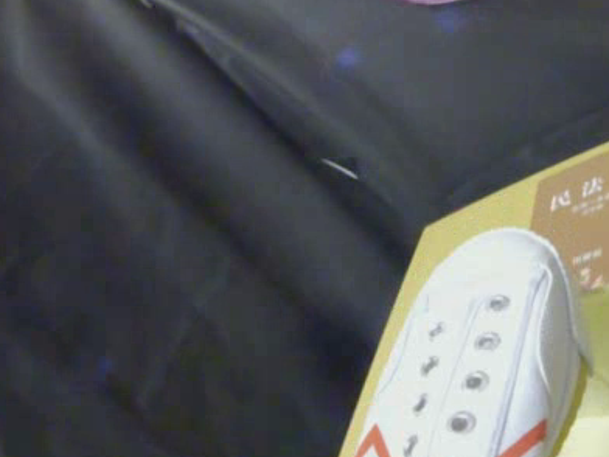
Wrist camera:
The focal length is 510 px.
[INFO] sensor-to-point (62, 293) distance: 0.746m.
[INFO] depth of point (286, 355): 0.868m.
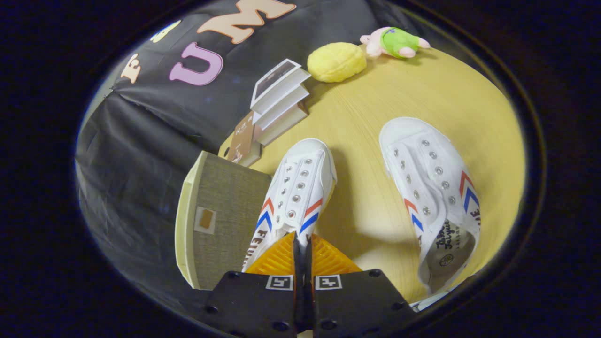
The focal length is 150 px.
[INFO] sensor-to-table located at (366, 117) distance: 0.250m.
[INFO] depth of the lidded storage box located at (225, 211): 0.214m.
